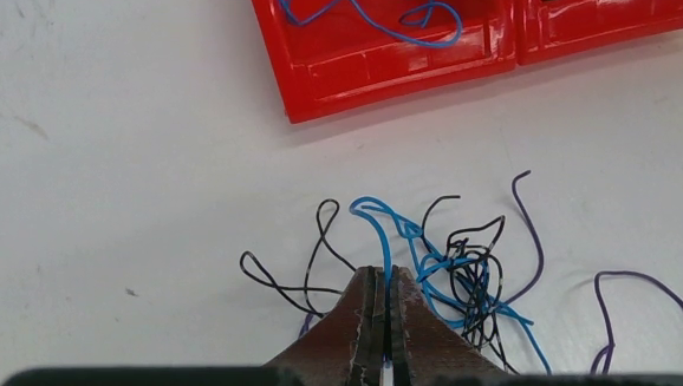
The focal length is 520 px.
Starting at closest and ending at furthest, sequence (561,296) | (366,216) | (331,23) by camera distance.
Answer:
(561,296), (366,216), (331,23)

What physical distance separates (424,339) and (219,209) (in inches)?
7.90

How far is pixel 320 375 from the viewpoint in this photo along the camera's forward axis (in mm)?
72

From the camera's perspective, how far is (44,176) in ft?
0.954

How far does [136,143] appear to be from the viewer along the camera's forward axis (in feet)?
0.964

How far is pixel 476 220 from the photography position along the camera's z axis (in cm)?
25.4

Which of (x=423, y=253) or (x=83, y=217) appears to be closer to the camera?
(x=423, y=253)

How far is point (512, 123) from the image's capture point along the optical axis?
0.276m

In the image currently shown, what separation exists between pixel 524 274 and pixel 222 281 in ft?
0.485

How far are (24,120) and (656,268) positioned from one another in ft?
1.154

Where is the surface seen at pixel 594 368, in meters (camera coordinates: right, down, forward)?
(0.115, 0.080, 0.217)

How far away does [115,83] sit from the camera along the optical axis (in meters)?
0.313

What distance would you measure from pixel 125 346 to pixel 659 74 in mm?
320

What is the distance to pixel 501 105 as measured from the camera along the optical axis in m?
0.281

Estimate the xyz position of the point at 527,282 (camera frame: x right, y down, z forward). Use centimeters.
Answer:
(8.9, 4.4, 23.8)

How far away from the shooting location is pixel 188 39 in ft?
1.057

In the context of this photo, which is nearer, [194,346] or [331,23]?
[194,346]

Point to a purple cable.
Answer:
(663,286)
